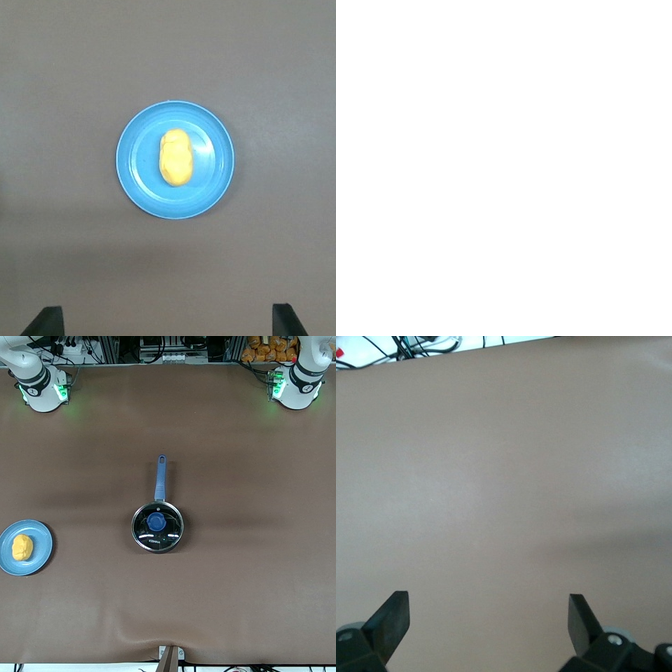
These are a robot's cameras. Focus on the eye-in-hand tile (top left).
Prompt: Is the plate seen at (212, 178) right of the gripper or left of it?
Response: right

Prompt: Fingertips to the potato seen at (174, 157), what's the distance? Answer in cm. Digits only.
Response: 40.7

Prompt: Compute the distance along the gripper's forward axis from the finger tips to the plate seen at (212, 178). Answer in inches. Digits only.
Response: 17.4

